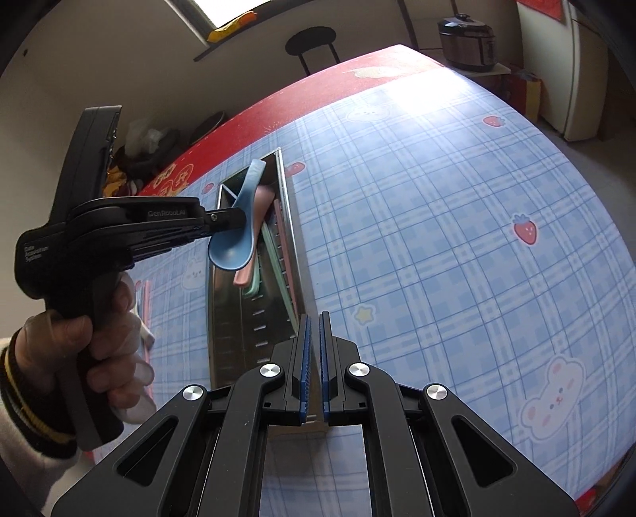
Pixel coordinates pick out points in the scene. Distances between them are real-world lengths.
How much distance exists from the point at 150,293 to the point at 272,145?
1.021 ft

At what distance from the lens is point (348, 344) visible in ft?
0.313

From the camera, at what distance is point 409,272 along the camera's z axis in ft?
0.606

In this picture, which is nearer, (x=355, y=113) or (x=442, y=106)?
(x=442, y=106)

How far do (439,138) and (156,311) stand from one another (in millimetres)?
444

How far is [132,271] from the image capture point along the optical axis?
1.327ft

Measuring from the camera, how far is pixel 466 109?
0.738 feet

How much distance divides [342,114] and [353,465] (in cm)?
41.3

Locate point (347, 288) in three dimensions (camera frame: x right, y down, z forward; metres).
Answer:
(0.028, 0.020, 0.202)

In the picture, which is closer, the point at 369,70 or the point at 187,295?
the point at 187,295

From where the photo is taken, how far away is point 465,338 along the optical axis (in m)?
0.145

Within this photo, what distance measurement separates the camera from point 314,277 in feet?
0.722

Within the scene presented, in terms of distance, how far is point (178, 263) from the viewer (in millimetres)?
329

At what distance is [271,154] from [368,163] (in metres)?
0.113

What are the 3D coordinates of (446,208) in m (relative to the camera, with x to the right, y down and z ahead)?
(0.117, -0.050, 0.191)

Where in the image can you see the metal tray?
(223, 318)

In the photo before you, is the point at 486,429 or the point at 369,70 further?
the point at 369,70

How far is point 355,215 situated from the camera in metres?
0.230
